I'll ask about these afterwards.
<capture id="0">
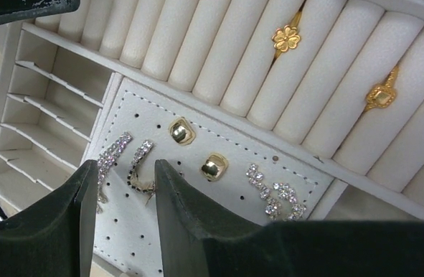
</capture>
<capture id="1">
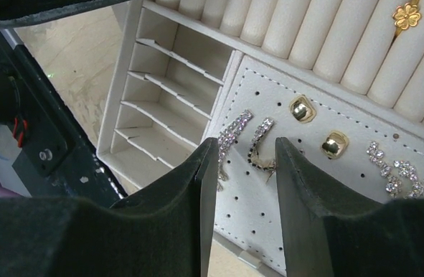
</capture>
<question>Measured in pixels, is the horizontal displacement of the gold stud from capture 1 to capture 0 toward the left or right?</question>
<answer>left</answer>
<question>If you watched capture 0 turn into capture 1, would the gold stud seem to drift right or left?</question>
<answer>right</answer>
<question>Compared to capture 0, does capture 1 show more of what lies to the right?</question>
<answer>no</answer>
